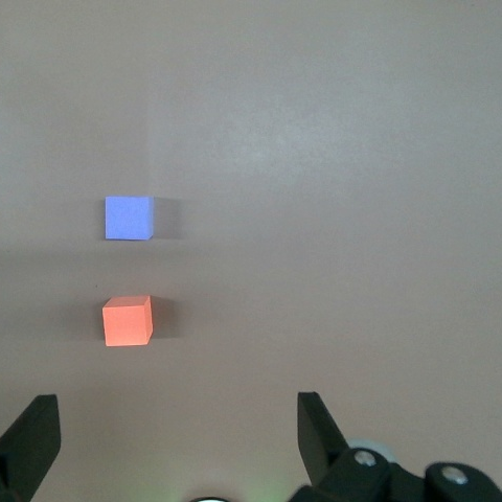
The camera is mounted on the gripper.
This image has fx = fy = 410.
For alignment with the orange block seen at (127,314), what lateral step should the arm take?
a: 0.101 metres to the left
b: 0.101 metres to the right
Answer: a
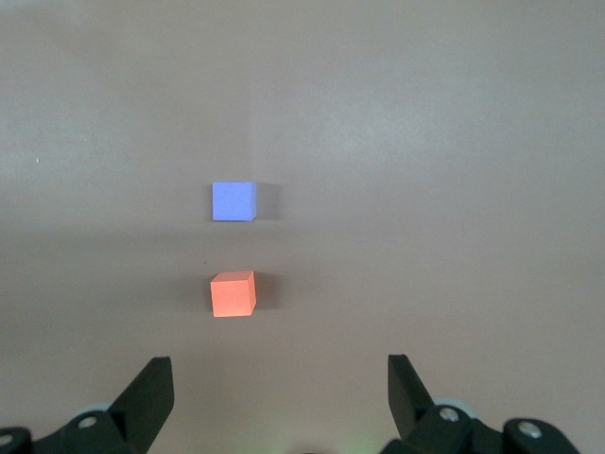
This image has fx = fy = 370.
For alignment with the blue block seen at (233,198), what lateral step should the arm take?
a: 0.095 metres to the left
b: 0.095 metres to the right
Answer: a
